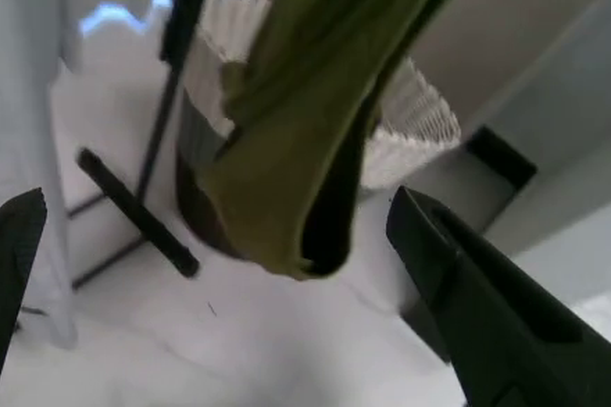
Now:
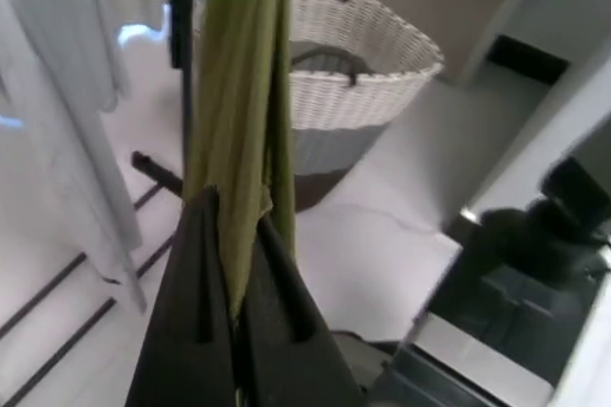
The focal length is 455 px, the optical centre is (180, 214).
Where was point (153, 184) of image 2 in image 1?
[98, 191]
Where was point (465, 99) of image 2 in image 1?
[438, 179]
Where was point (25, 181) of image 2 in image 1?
out of view
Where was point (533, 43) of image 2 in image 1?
[509, 141]
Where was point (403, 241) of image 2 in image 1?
[359, 318]
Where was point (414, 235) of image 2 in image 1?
[372, 312]
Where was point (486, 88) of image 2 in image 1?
[458, 173]
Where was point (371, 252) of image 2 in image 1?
[325, 324]
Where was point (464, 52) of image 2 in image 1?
hidden
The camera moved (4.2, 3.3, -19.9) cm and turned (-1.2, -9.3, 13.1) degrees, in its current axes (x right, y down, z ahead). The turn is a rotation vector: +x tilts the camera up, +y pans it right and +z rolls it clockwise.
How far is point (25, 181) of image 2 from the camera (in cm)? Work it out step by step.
Match in image 1: out of view, so can't triangulate
Depth ≈ 130.4 cm
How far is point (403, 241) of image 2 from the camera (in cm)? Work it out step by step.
Match in image 1: (359, 318)
Lens distortion: small
Without the rotation = (359, 318) rotated by (1.2, 9.3, -13.1) degrees = (470, 261)
Disparity in x = 470 - 403 = 67 px
Pixels from centre = 470 - 180 = 290 px
Depth = (focal length · move right - pixels from centre · move ahead) / disparity = (455 · 4.2 - 290 · (-19.9)) / 67 = (1911 - (-5771)) / 67 = 7682 / 67 = 114.7 cm
